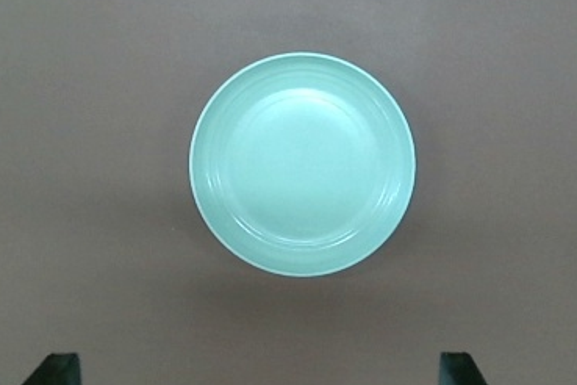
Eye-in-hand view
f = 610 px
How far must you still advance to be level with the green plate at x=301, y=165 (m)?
0.387 meters or so.
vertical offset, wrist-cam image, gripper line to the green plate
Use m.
Offset is 0.003 meters up.
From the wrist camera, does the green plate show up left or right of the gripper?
Confirmed: right.
